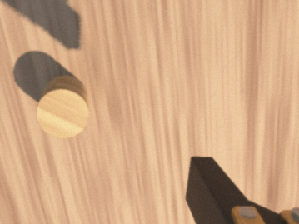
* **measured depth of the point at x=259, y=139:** 25.8 centimeters.
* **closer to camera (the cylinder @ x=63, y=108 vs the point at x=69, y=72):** The cylinder @ x=63, y=108.
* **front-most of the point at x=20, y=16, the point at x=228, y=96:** The point at x=20, y=16.
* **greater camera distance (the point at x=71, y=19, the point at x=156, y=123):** The point at x=156, y=123.
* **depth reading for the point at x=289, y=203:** 28.5 centimeters.
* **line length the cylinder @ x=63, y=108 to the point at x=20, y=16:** 6.8 centimeters.
